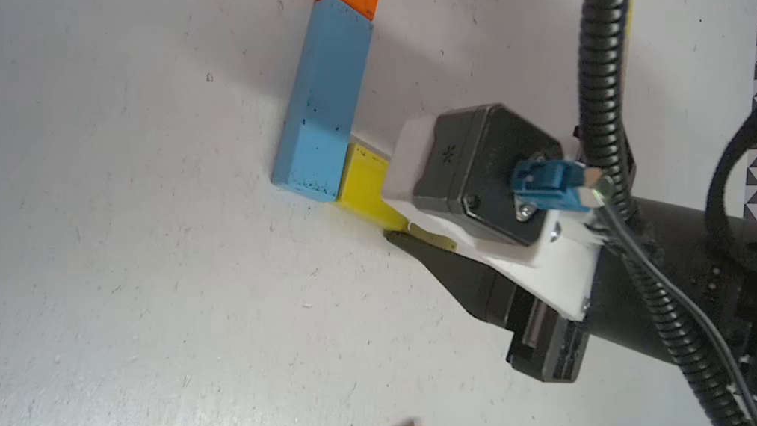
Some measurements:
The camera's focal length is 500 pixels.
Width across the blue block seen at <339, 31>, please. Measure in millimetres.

33 millimetres

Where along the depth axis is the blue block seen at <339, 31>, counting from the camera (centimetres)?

24.0 centimetres

